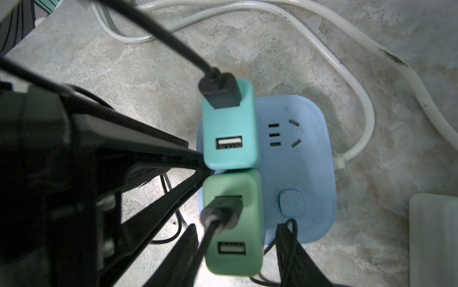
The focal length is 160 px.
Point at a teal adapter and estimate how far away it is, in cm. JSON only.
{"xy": [229, 124], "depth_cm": 7.3}
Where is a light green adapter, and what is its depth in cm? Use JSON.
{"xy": [234, 253], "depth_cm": 6.9}
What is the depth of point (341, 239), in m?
0.124
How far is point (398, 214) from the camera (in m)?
0.119
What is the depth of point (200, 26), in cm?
16.8
